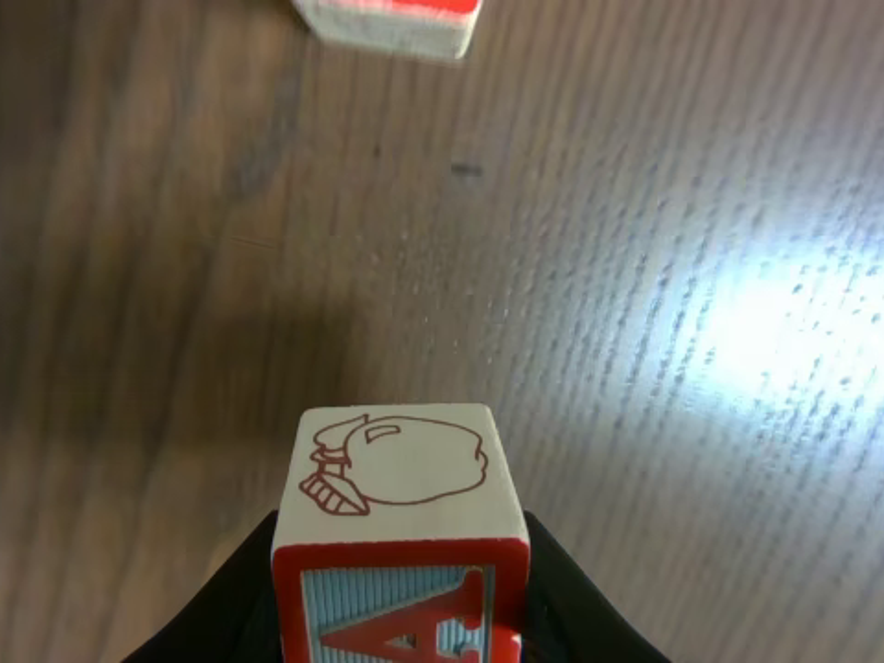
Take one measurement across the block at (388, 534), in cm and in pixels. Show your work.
Physical size ≈ 3.1 cm
Edge pixels: (275, 534), (527, 534)
Size in the image = 527 − 275 = 252 px
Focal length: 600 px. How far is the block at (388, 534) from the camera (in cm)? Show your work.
Distance = focal length × physical size / size in the image = 600 × 3.1 / 252 = 7.4 cm
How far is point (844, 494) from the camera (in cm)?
13.7
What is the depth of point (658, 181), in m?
0.12
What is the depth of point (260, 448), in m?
0.14
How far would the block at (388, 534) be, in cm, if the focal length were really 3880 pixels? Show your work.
Distance = focal length × physical size / size in the image = 3880 × 3.1 / 252 = 47.7 cm
